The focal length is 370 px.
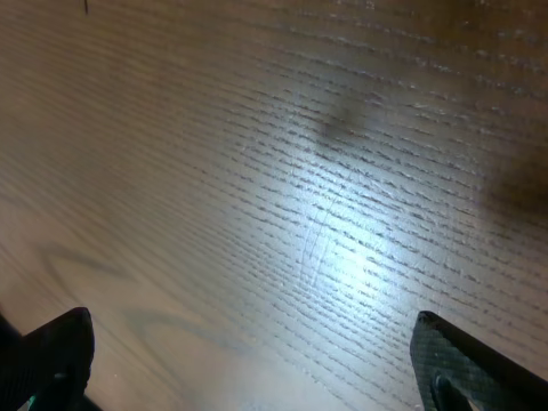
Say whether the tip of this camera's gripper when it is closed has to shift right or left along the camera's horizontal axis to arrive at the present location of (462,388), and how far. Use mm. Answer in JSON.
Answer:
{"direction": "right", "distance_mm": 43}

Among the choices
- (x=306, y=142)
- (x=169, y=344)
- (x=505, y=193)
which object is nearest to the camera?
(x=505, y=193)

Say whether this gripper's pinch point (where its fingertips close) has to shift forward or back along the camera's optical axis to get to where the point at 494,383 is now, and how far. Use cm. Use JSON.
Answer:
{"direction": "back", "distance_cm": 2.8}

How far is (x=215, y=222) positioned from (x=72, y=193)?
10.9 cm

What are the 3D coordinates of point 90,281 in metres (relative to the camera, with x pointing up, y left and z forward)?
(-0.053, 0.127, 0.249)

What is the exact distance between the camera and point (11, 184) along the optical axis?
0.828 feet

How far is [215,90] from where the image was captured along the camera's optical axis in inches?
5.54

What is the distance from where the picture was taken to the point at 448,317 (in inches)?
5.16

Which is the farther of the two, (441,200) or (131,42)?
(131,42)

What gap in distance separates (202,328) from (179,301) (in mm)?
19

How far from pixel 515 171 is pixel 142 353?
244 mm

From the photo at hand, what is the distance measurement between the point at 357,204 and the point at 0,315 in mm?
428

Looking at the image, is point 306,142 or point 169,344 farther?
point 169,344

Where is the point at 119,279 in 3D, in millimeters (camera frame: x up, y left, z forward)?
(-47, 98, 229)

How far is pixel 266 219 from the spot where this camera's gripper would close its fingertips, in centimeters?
6.5

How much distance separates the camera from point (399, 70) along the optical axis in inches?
4.25

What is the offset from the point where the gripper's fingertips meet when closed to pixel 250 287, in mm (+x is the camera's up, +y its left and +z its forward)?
(-4, 5, 79)

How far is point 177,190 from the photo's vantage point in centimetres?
17.2

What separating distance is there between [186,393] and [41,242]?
15.2 centimetres

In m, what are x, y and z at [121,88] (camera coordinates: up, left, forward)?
(0.053, 0.069, 0.164)

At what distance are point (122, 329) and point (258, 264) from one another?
14.6 cm

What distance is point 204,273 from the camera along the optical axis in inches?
7.31

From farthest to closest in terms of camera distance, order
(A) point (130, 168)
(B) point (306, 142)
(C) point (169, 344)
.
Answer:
(C) point (169, 344) → (A) point (130, 168) → (B) point (306, 142)

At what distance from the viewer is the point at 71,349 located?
82 millimetres

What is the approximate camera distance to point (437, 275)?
0.127 metres

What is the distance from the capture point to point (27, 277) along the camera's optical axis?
30.3 centimetres
